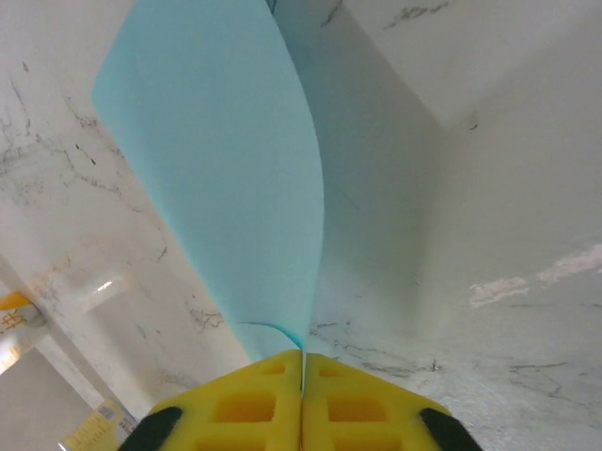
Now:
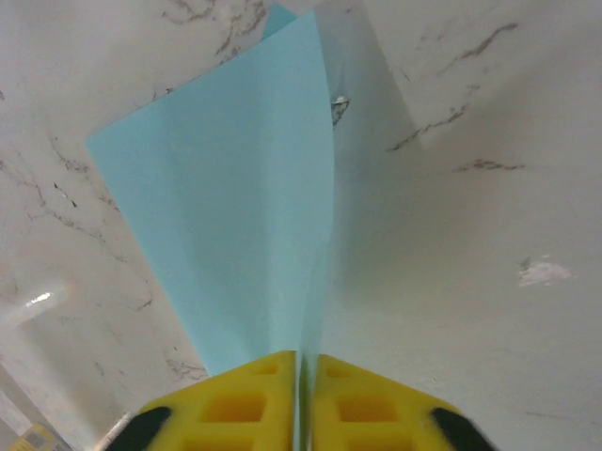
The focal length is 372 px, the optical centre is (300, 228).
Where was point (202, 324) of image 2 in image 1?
[208, 263]
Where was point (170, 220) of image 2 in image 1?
[164, 156]
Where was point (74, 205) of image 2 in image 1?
[94, 162]
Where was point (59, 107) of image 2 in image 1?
[66, 65]
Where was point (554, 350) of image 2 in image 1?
[525, 222]
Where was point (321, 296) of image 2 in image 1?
[298, 208]
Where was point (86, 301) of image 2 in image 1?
[119, 261]
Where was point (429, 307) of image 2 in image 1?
[395, 197]
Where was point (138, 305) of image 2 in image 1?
[158, 256]
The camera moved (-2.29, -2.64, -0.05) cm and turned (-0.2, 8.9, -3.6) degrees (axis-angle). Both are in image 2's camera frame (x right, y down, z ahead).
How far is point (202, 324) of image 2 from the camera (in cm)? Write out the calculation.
Match in image 1: (208, 263)
Lens distortion: small
Corrected for the turn = (208, 263) rotated by (0.2, -8.9, 3.6) degrees = (142, 255)
Parallax in y = 255 - 324 = -69 px
Pixels from centre = 255 - 228 = 27 px
Depth = (focal length × move down - pixels from centre × move ahead) / parallax = (372 × (-2.64) - 27 × (-0.05)) / (-69) = (-982.08 - (-1.35)) / (-69) = -980.73 / (-69) = 14.2 cm
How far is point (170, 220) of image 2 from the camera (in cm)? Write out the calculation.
Match in image 1: (164, 156)
Lens distortion: small
Corrected for the turn = (164, 156) rotated by (0.2, -8.9, 3.6) degrees = (99, 138)
Parallax in y = 138 - 220 = -82 px
Pixels from centre = 138 - 228 = -90 px
Depth = (focal length × move down - pixels from centre × move ahead) / parallax = (372 × (-2.64) - (-90) × (-0.05)) / (-82) = (-982.08 - 4.5) / (-82) = -986.58 / (-82) = 12.0 cm
